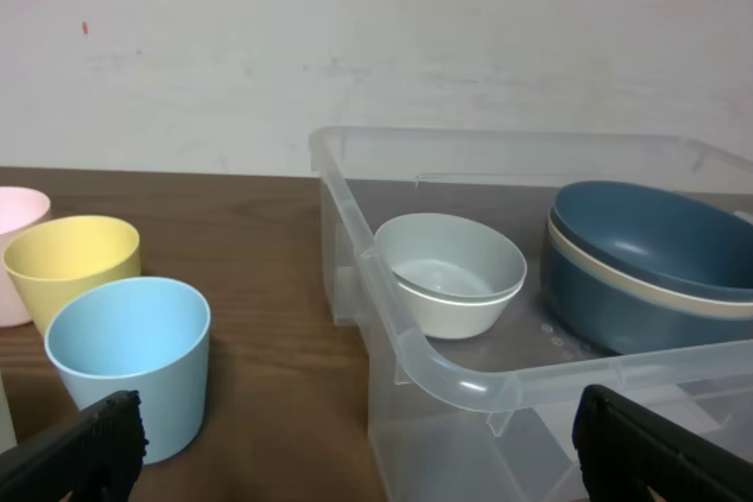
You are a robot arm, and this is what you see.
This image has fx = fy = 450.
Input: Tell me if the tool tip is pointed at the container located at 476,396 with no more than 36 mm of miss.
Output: no
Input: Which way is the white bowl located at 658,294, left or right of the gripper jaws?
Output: right
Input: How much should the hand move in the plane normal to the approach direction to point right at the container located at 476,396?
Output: right 4 cm, then down 4 cm
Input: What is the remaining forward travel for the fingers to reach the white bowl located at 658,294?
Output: 19 cm
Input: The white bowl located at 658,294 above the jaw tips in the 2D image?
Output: yes
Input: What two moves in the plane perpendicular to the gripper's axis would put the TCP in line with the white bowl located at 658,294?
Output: right 21 cm, then down 9 cm
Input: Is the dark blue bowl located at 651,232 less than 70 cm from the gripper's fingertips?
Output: yes
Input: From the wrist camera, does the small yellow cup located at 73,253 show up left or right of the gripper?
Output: left
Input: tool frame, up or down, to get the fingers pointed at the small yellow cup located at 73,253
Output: down
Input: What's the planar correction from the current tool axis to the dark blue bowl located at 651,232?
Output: right 28 cm, then down 10 cm
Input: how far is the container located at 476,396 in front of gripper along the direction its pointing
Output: 4 cm
